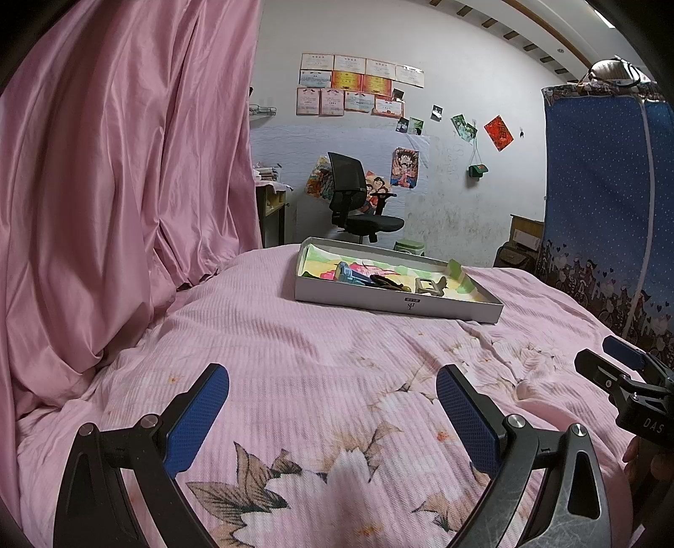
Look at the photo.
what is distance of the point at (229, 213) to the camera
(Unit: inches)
about 38 in
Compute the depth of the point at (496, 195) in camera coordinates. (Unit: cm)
about 221 cm
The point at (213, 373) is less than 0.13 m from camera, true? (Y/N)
Y
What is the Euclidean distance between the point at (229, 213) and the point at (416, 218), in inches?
about 71 in
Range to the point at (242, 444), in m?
about 0.13 m
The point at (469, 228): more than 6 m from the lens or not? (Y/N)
N
